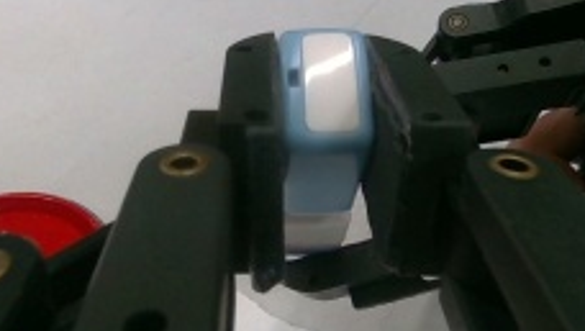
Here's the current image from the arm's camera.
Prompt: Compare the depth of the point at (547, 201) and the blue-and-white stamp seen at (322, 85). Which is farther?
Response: the blue-and-white stamp seen at (322, 85)

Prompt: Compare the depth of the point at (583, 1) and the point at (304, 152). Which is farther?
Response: the point at (583, 1)

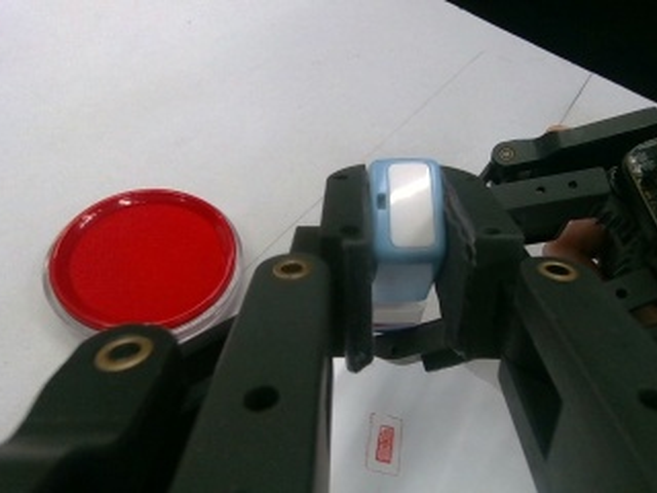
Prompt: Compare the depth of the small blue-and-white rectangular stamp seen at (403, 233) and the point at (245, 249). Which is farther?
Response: the point at (245, 249)

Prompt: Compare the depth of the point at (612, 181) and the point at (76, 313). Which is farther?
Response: the point at (76, 313)

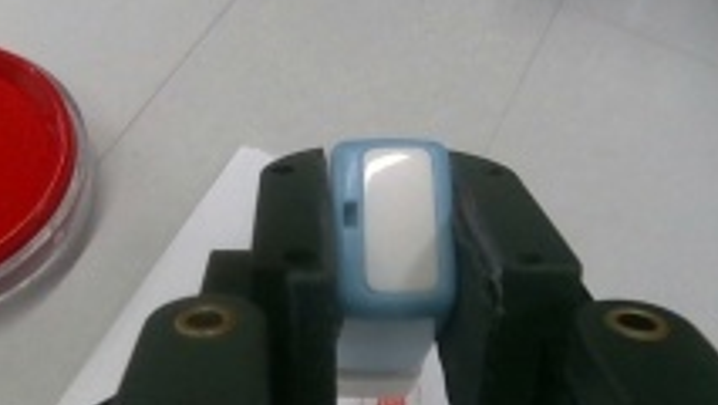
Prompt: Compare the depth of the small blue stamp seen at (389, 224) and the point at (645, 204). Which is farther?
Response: the point at (645, 204)

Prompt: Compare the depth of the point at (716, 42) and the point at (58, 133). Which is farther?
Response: the point at (716, 42)

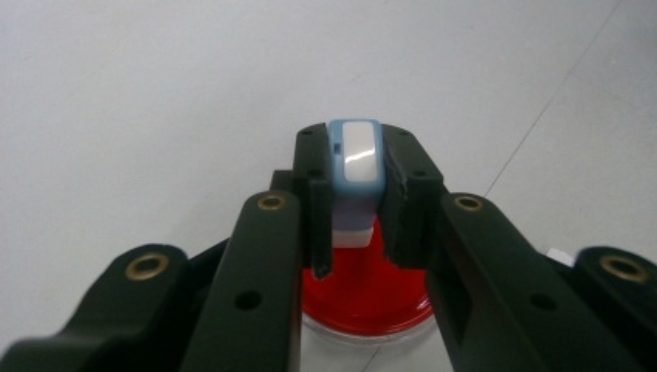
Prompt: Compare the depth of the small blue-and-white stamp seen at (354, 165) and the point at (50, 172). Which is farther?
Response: the point at (50, 172)

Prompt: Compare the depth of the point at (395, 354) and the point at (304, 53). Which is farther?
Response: the point at (304, 53)

